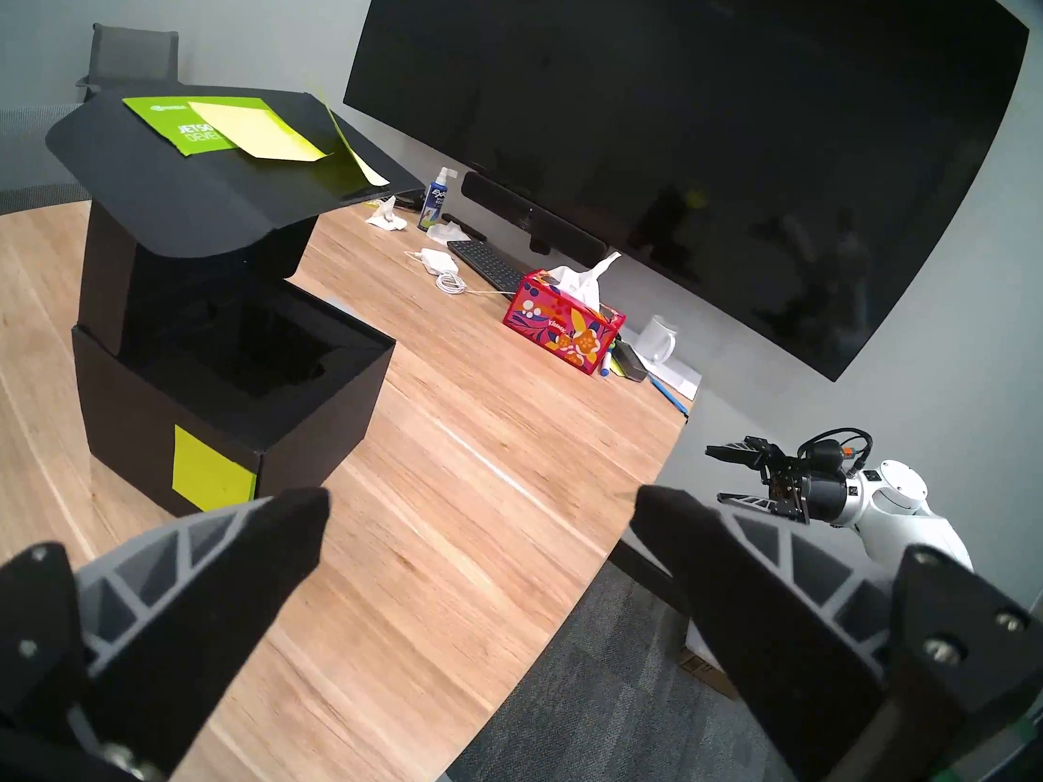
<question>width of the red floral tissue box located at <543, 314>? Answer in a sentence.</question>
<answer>Edge to edge, the red floral tissue box located at <543, 314> spans 12.2 centimetres.</answer>
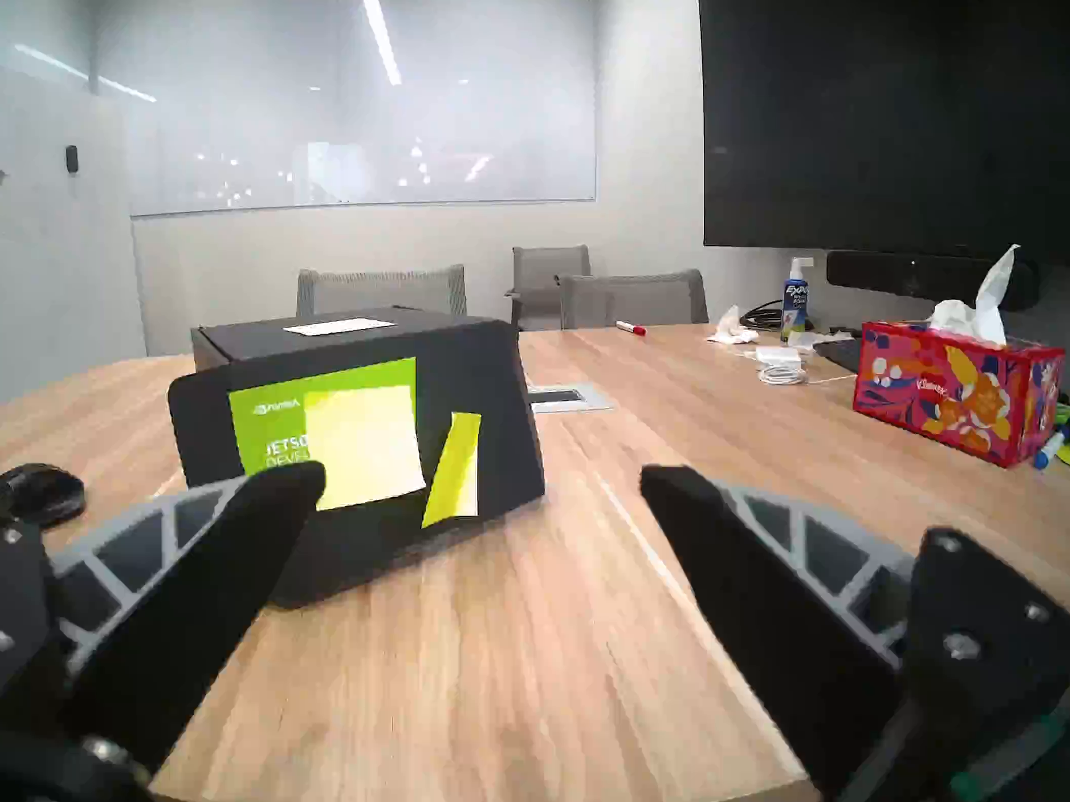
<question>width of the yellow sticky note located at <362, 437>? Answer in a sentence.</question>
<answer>Edge to edge, the yellow sticky note located at <362, 437> spans 7.3 centimetres.</answer>
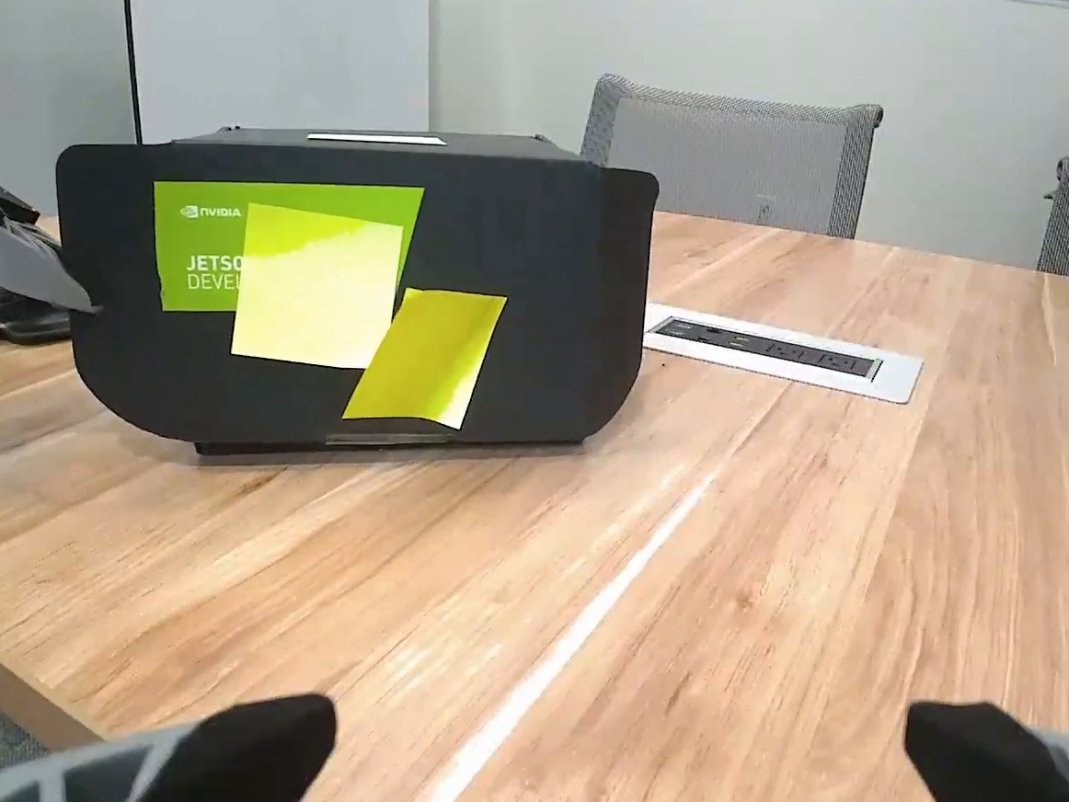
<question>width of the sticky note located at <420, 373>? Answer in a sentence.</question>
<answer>Edge to edge, the sticky note located at <420, 373> spans 5.3 centimetres.</answer>
